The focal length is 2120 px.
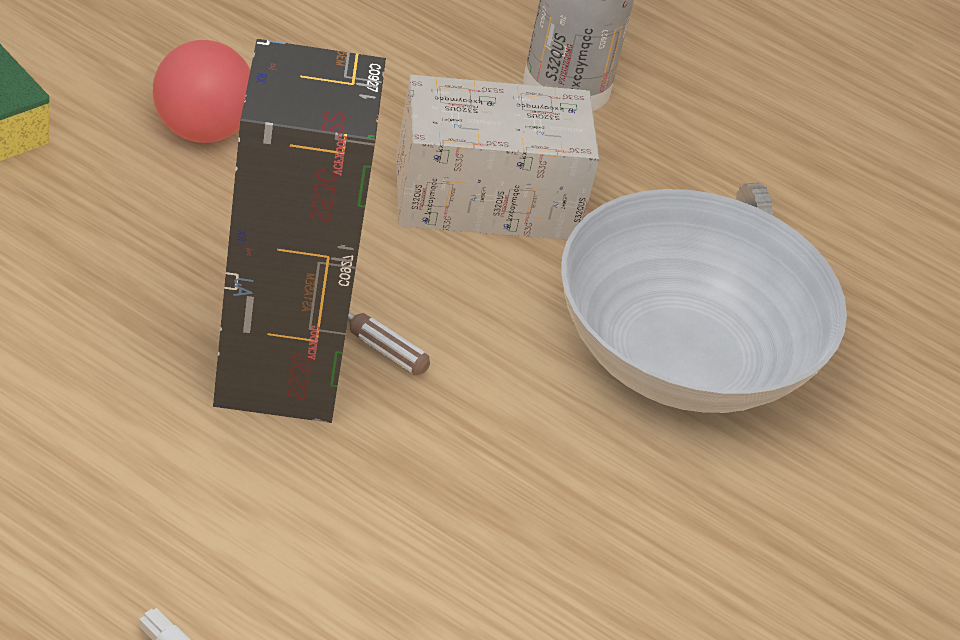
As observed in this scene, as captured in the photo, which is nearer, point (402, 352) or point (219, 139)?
point (402, 352)

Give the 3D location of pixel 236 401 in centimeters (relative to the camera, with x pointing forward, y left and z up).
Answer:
(123.3, 14.1, -4.7)

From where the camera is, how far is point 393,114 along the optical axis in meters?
1.451

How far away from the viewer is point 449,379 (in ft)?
4.208

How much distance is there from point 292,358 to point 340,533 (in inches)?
4.07

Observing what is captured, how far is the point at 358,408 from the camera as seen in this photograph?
4.116 feet

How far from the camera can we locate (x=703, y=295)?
53.48 inches

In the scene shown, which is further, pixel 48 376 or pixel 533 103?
pixel 533 103

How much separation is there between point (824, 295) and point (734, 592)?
0.217 m

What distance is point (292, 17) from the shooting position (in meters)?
1.510

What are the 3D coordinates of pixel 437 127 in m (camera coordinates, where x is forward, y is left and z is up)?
(1.335, 0.027, 0.121)

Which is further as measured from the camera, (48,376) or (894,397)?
(894,397)

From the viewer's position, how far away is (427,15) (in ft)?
5.040

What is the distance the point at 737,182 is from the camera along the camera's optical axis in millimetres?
1456

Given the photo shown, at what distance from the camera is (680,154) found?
1468mm

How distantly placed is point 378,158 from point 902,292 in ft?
1.175

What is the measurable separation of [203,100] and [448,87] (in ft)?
0.514
